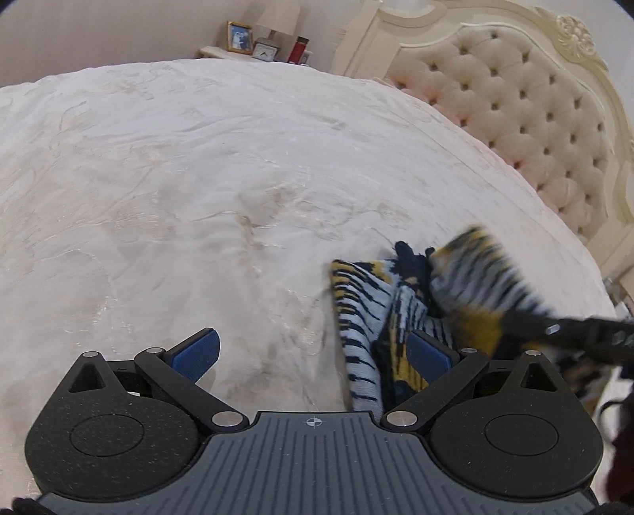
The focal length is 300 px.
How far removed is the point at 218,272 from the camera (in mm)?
191

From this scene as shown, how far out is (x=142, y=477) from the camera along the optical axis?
0.123ft

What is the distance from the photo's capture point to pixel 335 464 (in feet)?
0.15

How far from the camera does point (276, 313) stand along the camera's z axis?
0.20 meters

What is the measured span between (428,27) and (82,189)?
1.36 m

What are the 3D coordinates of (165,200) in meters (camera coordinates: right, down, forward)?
(-0.114, -0.050, 0.206)

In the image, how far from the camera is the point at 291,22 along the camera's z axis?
102.3 cm

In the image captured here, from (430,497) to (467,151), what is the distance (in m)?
1.00

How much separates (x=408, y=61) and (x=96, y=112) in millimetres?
1207

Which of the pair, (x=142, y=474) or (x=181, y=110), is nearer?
(x=142, y=474)

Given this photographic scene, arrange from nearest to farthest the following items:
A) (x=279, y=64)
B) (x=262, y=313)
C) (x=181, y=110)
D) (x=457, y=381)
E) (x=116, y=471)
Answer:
1. (x=116, y=471)
2. (x=457, y=381)
3. (x=262, y=313)
4. (x=181, y=110)
5. (x=279, y=64)

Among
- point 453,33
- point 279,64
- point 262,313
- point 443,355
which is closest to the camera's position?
point 443,355

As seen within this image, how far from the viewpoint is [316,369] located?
0.18m

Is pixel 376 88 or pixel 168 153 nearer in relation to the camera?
pixel 168 153

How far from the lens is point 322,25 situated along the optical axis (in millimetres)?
1060

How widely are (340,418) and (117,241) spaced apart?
0.18 meters

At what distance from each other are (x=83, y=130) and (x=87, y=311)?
204 mm

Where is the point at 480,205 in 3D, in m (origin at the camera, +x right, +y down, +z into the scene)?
(0.392, -0.138, 0.594)

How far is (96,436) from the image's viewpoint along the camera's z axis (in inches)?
1.73

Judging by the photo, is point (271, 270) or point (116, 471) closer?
point (116, 471)

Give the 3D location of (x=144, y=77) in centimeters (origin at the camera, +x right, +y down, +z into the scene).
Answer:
(-26.0, -29.0, 33.2)

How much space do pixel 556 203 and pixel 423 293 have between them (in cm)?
122.1

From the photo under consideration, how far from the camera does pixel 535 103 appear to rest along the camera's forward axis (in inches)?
31.50
